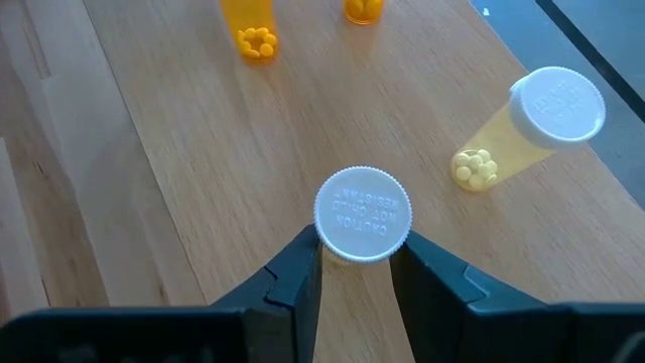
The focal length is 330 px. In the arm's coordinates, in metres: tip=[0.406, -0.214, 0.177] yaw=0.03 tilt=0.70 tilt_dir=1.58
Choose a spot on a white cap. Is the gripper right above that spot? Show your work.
White cap: pixel (361, 208)
Spot straight below the gripper: (360, 237)
Error right in the picture ≈ -0.002 m
Error up in the picture ≈ 0.004 m
Picture right, in the arm's axes = (cos(yaw), sin(yaw)) = (cos(0.03), sin(0.03)) = (1.000, 0.030)
Picture up, in the arm's axes = (-sin(yaw), cos(yaw)) = (-0.030, 1.000)
Move = error right × picture right + error up × picture up = -0.002 × (1.000, 0.030) + 0.004 × (-0.030, 1.000) = (-0.002, 0.004) m
Target = tip + move = (0.406, -0.214) + (-0.002, 0.004) = (0.404, -0.210) m
Length of the move = √((-0.002)² + 0.004²) = 0.004 m
Lined up (within 0.02 m)? 0.004 < 0.02, so yes
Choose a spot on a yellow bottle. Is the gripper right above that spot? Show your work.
Yellow bottle: pixel (549, 119)
Spot straight below the gripper: (360, 237)
Error right in the picture ≈ 0.055 m
Error up in the picture ≈ 0.030 m
Picture right, in the arm's axes = (cos(yaw), sin(yaw)) = (cos(0.03), sin(0.03)) = (1.000, 0.030)
Picture up, in the arm's axes = (-sin(yaw), cos(yaw)) = (-0.030, 1.000)
Move = error right × picture right + error up × picture up = 0.055 × (1.000, 0.030) + 0.030 × (-0.030, 1.000) = (0.054, 0.032) m
Target = tip + move = (0.406, -0.214) + (0.054, 0.032) = (0.460, -0.182) m
Length of the move = √(0.054² + 0.032²) = 0.063 m
Lined up (within 0.02 m)? 0.063 ≥ 0.02, so no
